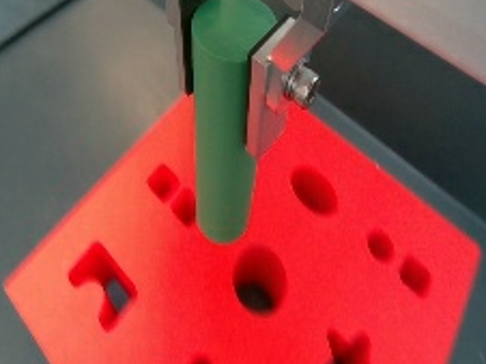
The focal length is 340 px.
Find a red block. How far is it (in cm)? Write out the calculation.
Pixel: (336, 315)
Opposite edges: (13, 274), (474, 274)
Span in pixels = 474 − 13 = 461 px
True span ≈ 30.4 cm
Depth = focal length × true span ÷ span in pixels = 340 × 30.4 ÷ 461 = 22.4 cm
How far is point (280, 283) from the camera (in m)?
0.231
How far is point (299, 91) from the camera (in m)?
0.107
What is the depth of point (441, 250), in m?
0.230
